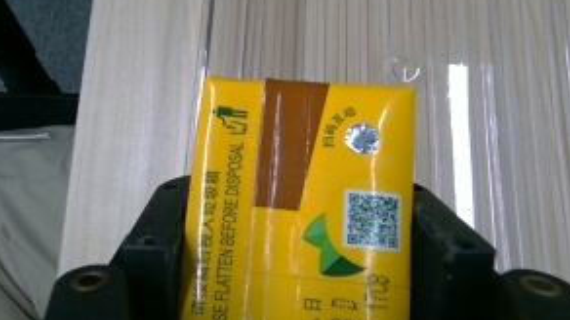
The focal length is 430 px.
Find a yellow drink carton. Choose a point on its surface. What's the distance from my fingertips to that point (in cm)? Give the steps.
Where the fingertips would meet: at (279, 200), depth ≈ 11.2 cm
Yellow drink carton: at (301, 235), depth ≈ 7.6 cm
Ahead = object depth − fingertip depth = 7.6 − 11.2 = -3.6 cm
Right of the fingertips ≈ 0.1 cm
Down from the fingertips ≈ 0.4 cm
Straight-line distance = √(ahead² + right² + down²) = √((-3.6)² + 0.1² + 0.4²) = 3.6 cm
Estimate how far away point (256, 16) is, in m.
0.214
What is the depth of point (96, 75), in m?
0.211
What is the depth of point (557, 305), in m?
0.062
